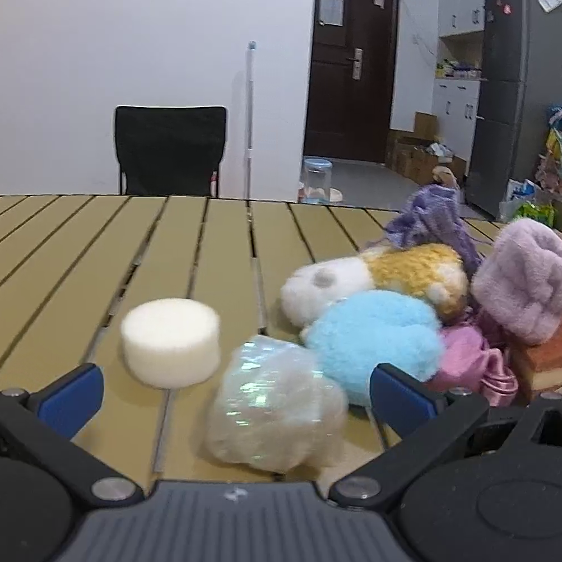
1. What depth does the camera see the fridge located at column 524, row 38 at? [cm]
about 184.9 centimetres
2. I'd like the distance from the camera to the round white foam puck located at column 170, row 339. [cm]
about 23.7 centimetres
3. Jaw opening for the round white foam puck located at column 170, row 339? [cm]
about 5.7 centimetres
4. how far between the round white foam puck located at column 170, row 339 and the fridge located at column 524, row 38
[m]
about 2.827 metres
